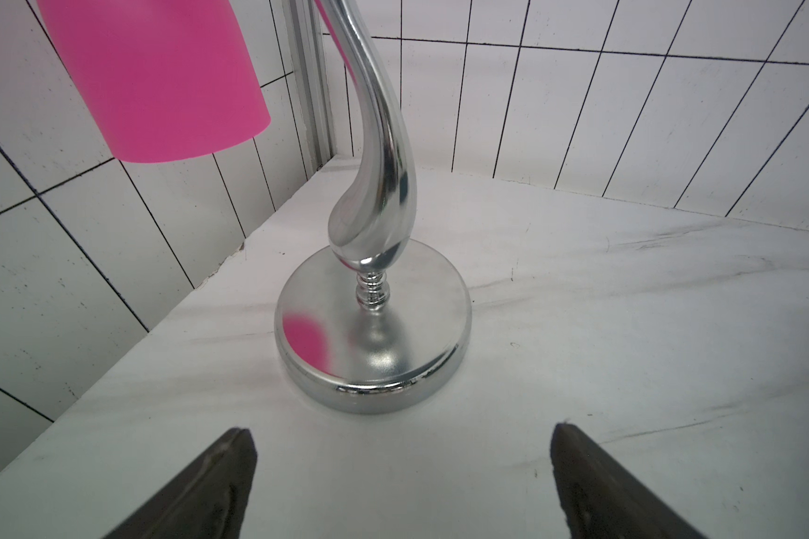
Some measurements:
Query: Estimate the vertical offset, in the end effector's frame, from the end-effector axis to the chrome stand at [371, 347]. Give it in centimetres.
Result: The up/down move of the end effector in its own frame that lines it up with the chrome stand at [371, 347] is 5.4 cm down.
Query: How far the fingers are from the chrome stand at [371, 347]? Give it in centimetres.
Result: The fingertips are 11.1 cm from the chrome stand at [371, 347].
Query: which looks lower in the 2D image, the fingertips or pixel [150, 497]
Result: Pixel [150, 497] is lower in the 2D image.
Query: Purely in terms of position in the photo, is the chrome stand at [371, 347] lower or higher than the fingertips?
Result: In the photo, the chrome stand at [371, 347] appears higher than the fingertips.
